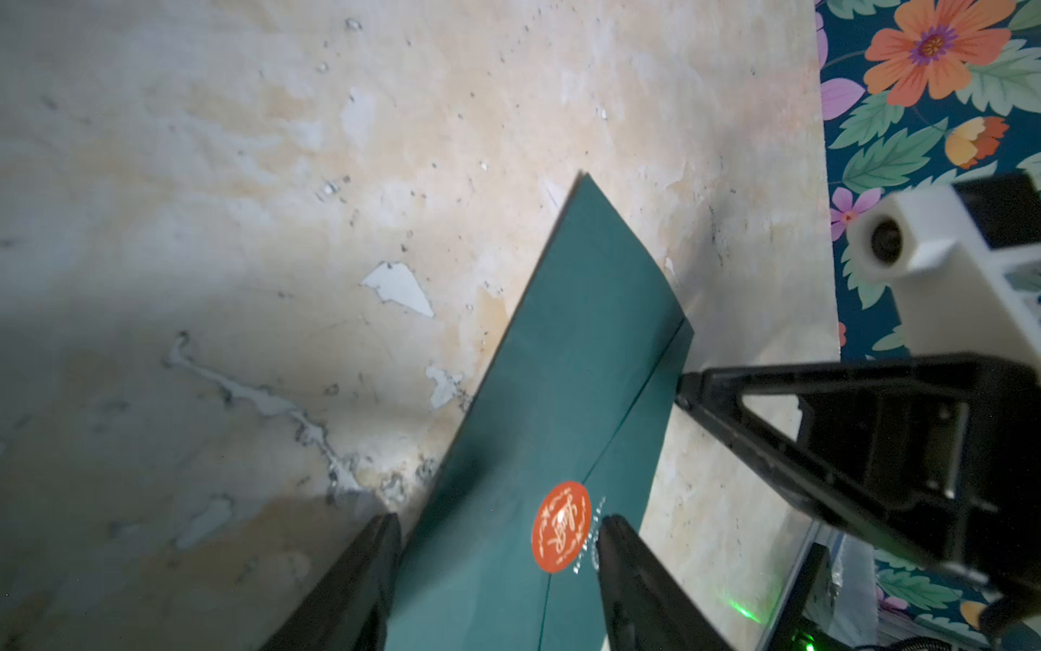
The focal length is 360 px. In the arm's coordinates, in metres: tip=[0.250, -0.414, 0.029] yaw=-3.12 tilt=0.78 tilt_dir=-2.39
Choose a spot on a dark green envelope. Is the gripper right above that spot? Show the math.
Dark green envelope: pixel (569, 412)
Going straight down, the gripper lands at: (472, 509)
Offset right in the picture ~ 0.040 m
Offset up in the picture ~ 0.021 m
Picture right, in the arm's axes = (cos(yaw), sin(yaw)) = (cos(-3.12), sin(-3.12)) = (-1.000, -0.022)
Picture up, in the arm's axes = (-sin(yaw), cos(yaw)) = (0.022, -1.000)
Move = offset right * picture right + offset up * picture up = 0.040 * (-1.000, -0.022) + 0.021 * (0.022, -1.000) = (-0.040, -0.022) m
Target = tip + move = (0.250, -0.414) + (-0.040, -0.022) = (0.210, -0.436) m
Distance to move = sqrt((-0.040)**2 + (-0.022)**2) = 0.046 m
Lined up (within 0.02 m)? 0.046 >= 0.02, so no
